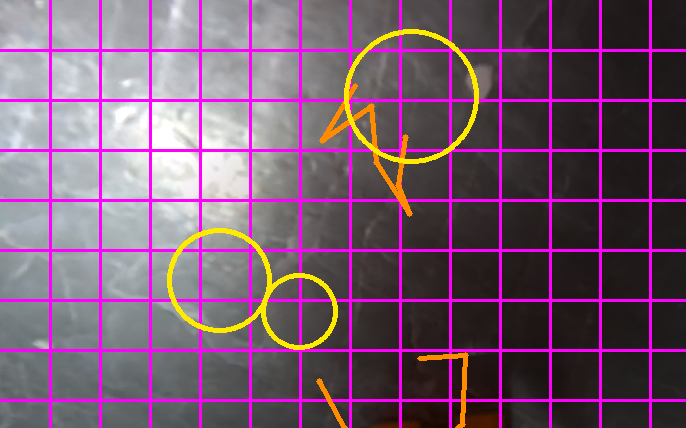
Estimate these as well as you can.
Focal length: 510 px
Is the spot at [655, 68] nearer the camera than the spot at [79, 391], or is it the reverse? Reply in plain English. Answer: The spot at [655, 68] is the nearer one.
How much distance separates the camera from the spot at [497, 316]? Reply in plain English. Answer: About 8.9 cm.
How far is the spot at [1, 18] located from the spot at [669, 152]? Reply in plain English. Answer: About 9.9 cm.
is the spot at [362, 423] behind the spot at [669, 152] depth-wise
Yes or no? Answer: yes
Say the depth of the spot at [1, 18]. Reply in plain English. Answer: About 8.1 cm.
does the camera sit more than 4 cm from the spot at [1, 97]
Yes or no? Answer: yes
